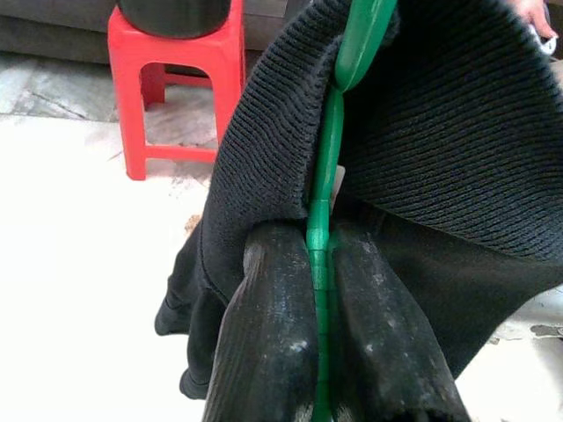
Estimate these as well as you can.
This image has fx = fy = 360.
**Estimate depth: the spot at x=163, y=54.**
Approx. 739 millimetres

**Compare the spot at x=427, y=65 with the spot at x=178, y=137: which one is closer to the camera?**
The spot at x=427, y=65

**camera-to-spot at x=514, y=294 minus camera-to-spot at x=480, y=48?**
Approx. 36 millimetres

**Looking at this photo, is the spot at x=66, y=83 or the spot at x=14, y=255 farther from where the picture was taken?**
The spot at x=66, y=83

